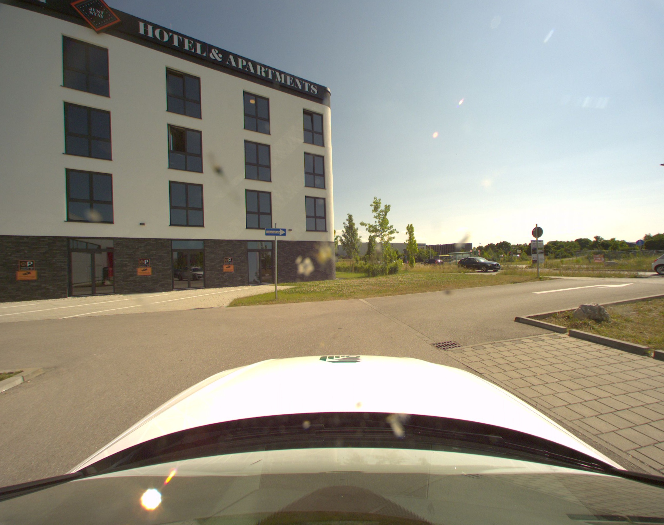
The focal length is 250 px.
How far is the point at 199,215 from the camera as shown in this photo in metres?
14.9

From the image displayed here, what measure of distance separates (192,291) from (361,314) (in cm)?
1083

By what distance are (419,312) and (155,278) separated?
13.8 metres

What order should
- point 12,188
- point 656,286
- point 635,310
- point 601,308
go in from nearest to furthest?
point 635,310 → point 601,308 → point 656,286 → point 12,188

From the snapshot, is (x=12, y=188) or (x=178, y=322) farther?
(x=12, y=188)

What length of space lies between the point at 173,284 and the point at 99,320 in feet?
25.5

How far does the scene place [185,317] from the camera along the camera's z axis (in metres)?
6.90

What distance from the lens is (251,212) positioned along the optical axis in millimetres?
16163

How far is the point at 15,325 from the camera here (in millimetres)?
6534

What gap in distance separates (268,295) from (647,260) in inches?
889

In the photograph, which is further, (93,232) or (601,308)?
(93,232)

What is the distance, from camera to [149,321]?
21.3 ft

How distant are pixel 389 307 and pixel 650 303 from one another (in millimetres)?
6619

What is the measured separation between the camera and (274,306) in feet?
27.3

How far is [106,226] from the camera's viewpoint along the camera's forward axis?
1250 cm

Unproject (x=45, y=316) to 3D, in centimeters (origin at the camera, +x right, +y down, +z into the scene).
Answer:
(-892, 167, 762)

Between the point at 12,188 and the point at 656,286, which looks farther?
the point at 12,188

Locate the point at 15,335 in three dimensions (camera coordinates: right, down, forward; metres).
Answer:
(-7.12, 1.62, 5.50)

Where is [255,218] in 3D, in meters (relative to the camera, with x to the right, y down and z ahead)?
(-5.38, -2.83, 16.56)

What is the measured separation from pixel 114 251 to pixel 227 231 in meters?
5.48

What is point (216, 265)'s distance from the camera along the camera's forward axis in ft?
48.6

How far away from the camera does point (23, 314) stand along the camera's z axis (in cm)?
804

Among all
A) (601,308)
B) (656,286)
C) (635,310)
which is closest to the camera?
(635,310)
